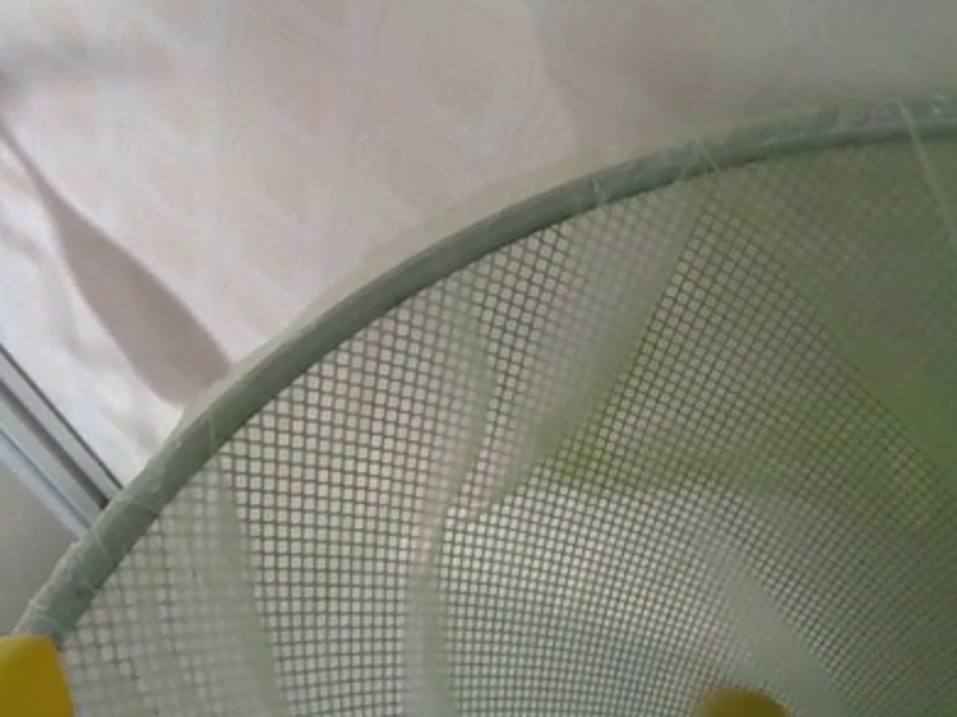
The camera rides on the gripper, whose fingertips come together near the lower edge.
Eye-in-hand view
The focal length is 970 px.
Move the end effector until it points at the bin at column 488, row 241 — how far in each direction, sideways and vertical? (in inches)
Correction is 0.5 inches to the left and 0.0 inches up.
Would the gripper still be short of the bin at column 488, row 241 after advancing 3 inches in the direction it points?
yep
